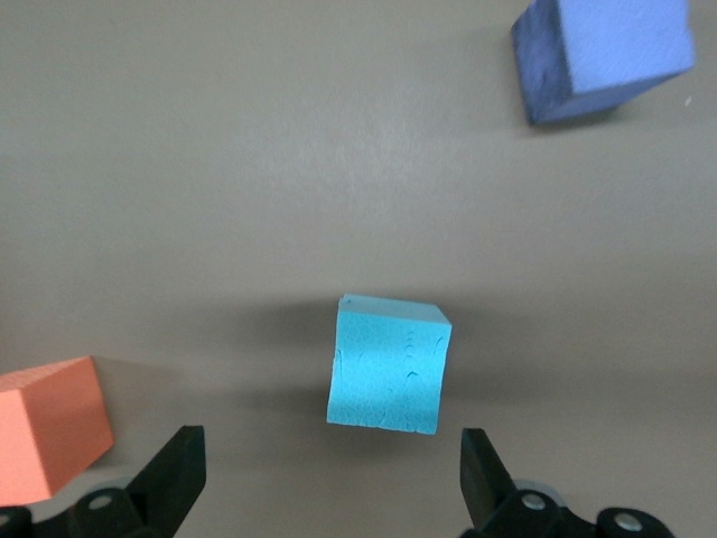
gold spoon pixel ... not in this picture
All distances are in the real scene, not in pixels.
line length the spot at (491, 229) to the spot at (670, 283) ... 12.1 cm
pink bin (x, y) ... not in this picture
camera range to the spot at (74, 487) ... 29.2 cm
